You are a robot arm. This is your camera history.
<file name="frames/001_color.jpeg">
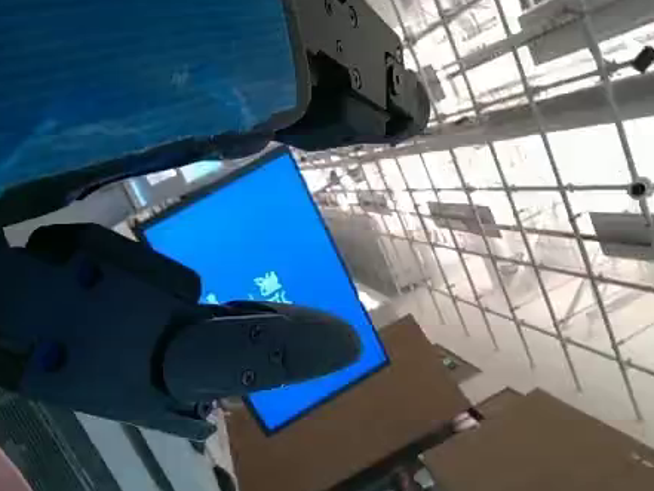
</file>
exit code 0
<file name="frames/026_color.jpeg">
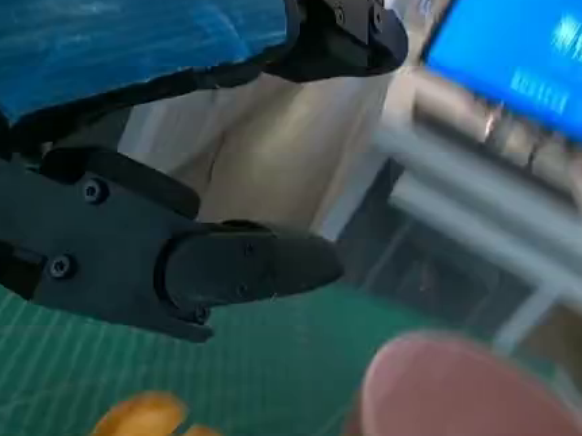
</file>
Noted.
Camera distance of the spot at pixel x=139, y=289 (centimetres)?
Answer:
9.0
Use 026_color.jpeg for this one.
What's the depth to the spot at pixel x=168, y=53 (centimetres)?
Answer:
6.3
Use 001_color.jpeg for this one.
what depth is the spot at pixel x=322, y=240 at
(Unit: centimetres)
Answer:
105.0
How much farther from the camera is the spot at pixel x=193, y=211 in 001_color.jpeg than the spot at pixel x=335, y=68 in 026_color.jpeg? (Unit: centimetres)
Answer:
85.8
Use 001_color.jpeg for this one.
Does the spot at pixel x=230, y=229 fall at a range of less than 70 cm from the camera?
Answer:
no
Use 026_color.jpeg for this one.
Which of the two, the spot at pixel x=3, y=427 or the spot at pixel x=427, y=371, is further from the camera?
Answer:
spot at pixel x=427, y=371
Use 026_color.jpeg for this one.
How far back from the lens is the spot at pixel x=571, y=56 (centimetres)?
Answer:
82.1
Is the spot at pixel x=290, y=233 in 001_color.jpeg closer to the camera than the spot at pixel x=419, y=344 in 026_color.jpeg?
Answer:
no
